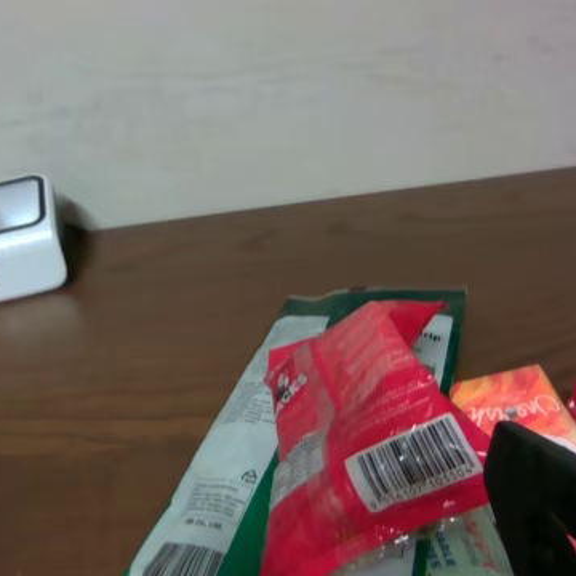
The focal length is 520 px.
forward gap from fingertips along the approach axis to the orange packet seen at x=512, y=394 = 15.0 cm
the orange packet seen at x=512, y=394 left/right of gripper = right
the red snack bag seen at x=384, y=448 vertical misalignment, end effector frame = down by 6.1 cm
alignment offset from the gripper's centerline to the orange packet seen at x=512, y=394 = right by 15.4 cm / down by 9.2 cm
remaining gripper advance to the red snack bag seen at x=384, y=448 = 7.6 cm
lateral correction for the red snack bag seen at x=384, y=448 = right
